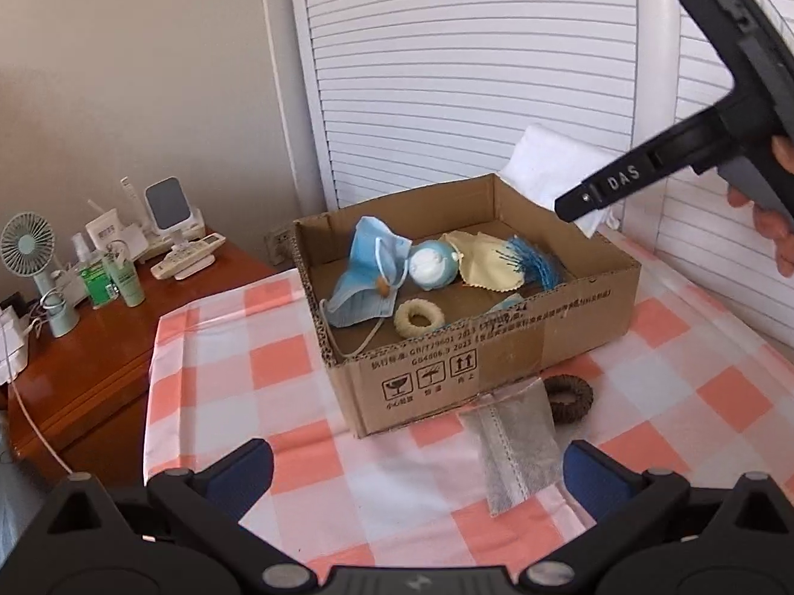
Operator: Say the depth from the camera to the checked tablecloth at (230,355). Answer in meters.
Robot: Somewhere near 0.403 m.
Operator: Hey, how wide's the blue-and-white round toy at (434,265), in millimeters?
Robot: It measures about 45 mm.
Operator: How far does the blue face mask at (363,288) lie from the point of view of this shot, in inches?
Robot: 15.4 in.
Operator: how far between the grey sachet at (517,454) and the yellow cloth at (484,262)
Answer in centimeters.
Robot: 19.4 cm
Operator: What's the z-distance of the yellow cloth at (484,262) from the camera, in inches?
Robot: Close to 15.9 in.
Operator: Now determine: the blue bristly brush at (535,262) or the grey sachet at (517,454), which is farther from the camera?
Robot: Probably the blue bristly brush.
